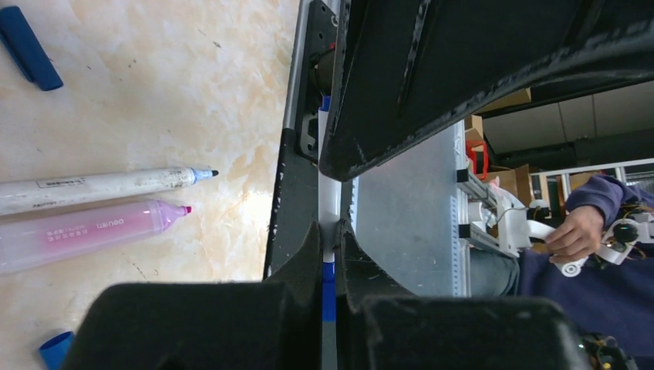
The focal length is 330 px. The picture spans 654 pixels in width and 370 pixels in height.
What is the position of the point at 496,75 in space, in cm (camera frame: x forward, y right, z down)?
(8.8, 4.3, -2.9)

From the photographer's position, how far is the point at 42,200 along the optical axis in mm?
167

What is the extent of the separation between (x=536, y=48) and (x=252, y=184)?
24.7 cm

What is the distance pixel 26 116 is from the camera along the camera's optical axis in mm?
177

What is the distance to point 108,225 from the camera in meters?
0.189

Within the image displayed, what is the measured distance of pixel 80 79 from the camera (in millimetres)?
199

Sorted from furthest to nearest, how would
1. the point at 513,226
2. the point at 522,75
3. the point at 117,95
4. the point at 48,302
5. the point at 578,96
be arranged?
the point at 578,96
the point at 513,226
the point at 117,95
the point at 48,302
the point at 522,75

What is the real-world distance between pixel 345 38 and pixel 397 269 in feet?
1.373

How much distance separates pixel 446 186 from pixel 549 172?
10.792ft

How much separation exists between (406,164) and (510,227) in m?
0.517

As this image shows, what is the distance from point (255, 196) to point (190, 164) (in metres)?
0.066

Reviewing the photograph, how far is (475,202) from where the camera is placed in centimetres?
81.2

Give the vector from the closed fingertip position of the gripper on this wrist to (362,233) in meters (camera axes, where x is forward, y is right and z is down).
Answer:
(0.270, 0.038, 0.041)

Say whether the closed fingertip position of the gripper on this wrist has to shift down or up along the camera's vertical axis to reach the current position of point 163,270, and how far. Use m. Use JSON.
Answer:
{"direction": "down", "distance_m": 0.038}

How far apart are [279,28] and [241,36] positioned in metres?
0.059

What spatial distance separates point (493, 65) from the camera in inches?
3.45

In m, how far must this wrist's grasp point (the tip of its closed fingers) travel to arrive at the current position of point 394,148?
0.055

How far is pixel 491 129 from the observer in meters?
4.258

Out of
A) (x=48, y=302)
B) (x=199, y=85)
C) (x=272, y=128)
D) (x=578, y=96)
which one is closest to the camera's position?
(x=48, y=302)

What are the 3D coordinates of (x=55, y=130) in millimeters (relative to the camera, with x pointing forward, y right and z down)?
(186, -156, -31)

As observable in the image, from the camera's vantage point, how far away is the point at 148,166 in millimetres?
225

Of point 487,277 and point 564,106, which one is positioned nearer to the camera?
point 487,277

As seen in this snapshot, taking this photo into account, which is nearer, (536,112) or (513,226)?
(513,226)

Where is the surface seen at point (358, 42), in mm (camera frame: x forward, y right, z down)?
(107, 8, -46)

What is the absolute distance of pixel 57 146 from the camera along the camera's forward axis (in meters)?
0.186

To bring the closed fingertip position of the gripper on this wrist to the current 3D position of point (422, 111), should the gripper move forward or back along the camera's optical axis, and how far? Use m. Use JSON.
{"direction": "back", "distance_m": 0.048}
